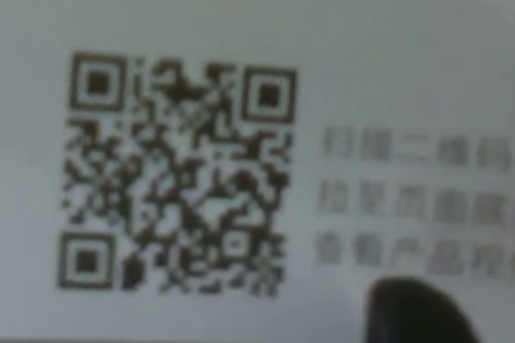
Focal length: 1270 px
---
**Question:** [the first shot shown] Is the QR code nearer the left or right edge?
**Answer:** Left.

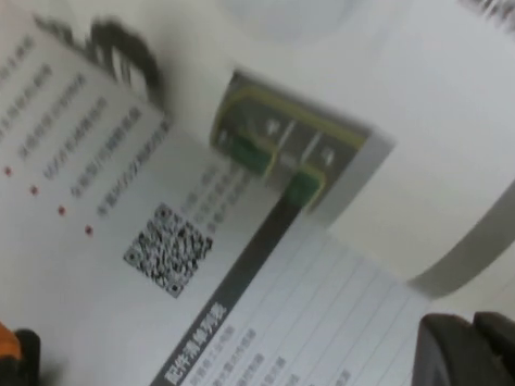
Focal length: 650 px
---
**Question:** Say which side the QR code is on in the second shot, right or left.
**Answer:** Left.

